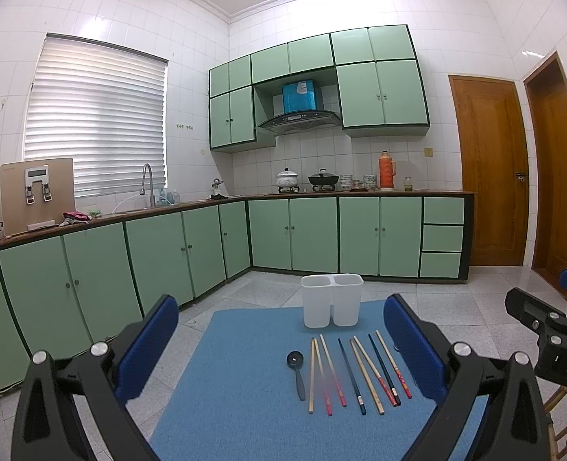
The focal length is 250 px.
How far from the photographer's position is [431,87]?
1965 millimetres

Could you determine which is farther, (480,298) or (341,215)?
(341,215)

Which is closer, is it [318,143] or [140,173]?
[140,173]

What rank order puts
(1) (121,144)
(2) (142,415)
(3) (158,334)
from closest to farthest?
(3) (158,334), (2) (142,415), (1) (121,144)

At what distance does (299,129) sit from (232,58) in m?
1.653

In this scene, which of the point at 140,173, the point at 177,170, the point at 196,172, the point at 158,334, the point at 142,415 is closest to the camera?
the point at 158,334

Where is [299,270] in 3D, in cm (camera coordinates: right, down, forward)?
(15.7, 38.7, 242.6)

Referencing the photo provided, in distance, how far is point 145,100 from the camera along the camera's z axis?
1875 mm

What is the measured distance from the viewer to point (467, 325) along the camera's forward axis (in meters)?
1.192

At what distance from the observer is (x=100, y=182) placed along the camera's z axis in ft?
5.201

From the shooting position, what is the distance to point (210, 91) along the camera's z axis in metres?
2.613

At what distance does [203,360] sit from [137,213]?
1284 mm

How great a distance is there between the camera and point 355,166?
252.7cm

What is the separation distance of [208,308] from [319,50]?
255.0 cm

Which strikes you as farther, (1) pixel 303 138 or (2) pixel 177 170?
(1) pixel 303 138

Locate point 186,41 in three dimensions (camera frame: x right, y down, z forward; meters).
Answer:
(-1.157, -2.245, 2.178)

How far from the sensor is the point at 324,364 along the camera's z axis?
46.2 centimetres

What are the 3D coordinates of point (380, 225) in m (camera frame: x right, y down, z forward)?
(0.812, -0.045, 1.997)

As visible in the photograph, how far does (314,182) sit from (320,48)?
54.35 inches

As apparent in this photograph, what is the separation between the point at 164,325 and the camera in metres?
0.098

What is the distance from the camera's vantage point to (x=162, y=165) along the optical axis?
85.54 inches

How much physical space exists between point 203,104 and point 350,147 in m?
1.780

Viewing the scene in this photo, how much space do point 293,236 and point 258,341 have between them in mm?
1838
